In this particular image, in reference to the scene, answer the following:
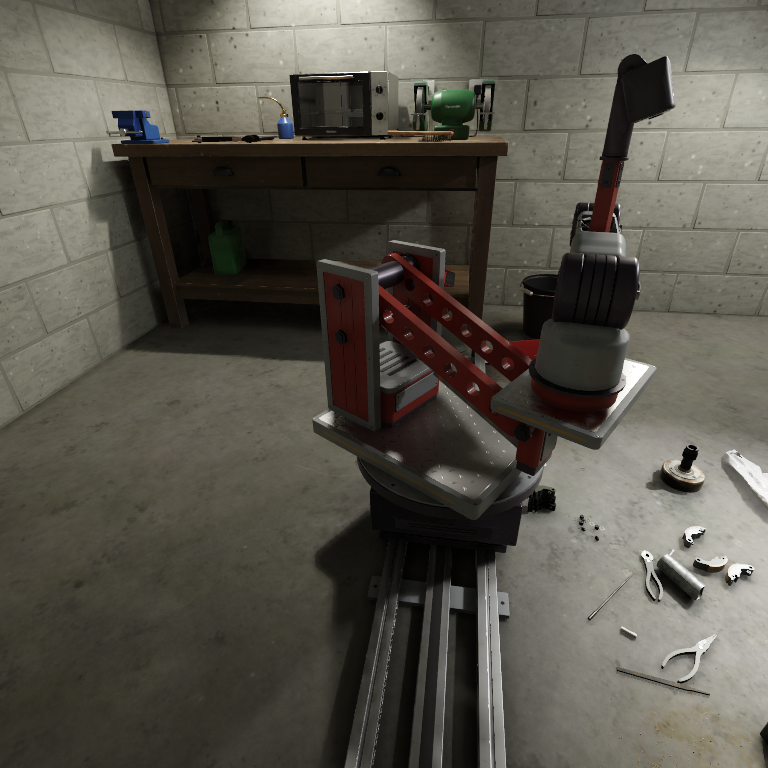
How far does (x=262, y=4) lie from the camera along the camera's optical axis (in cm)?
225.0

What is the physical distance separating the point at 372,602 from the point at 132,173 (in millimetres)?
2137

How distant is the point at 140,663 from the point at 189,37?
2740 millimetres

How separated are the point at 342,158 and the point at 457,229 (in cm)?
84.7

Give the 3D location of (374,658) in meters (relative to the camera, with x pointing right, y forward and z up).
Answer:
(-0.019, 0.924, -0.537)

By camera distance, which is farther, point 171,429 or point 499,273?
point 499,273

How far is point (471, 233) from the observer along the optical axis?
2.602m

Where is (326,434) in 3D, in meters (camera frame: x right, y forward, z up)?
(-0.147, 1.209, -0.129)

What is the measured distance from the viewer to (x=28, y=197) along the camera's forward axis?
1.752 metres

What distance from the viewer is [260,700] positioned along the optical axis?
35.29 inches

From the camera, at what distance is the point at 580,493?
138.0 centimetres

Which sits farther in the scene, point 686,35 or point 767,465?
point 686,35

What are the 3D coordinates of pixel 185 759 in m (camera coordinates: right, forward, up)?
(-0.342, 0.815, -0.647)

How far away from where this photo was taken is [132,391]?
1.935 m

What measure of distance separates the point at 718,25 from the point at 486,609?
8.418 feet

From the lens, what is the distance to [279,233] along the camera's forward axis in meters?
2.776

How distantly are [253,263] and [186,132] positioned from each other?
77.0 cm

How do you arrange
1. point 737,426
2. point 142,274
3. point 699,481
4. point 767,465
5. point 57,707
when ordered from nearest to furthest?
point 57,707 < point 699,481 < point 767,465 < point 737,426 < point 142,274

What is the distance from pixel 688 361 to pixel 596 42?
4.882ft

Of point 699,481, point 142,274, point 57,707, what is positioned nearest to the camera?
point 57,707

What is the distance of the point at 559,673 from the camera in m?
0.934

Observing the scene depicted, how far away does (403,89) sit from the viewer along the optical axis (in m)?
2.326

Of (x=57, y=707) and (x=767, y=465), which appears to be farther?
(x=767, y=465)
